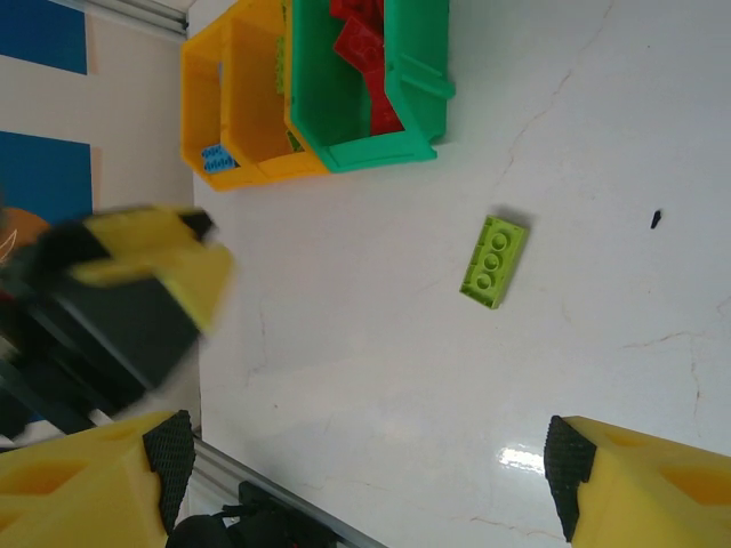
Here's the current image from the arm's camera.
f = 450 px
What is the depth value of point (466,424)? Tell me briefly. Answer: Measured from the camera, point (466,424) is 36.5 cm away.
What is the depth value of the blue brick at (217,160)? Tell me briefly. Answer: Measured from the camera, the blue brick at (217,160) is 55.0 cm away.
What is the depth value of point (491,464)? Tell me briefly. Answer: Measured from the camera, point (491,464) is 35.0 cm away.
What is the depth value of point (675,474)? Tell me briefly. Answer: Measured from the camera, point (675,474) is 6.9 cm away.
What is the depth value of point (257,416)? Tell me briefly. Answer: Measured from the camera, point (257,416) is 60.1 cm away.
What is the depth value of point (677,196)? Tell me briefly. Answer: Measured from the camera, point (677,196) is 25.7 cm away.
